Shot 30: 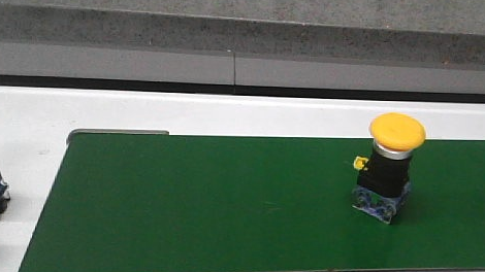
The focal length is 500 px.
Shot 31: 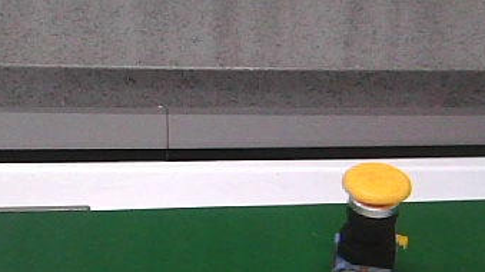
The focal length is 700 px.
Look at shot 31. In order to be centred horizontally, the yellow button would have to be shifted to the left.
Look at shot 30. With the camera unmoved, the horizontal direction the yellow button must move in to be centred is left.
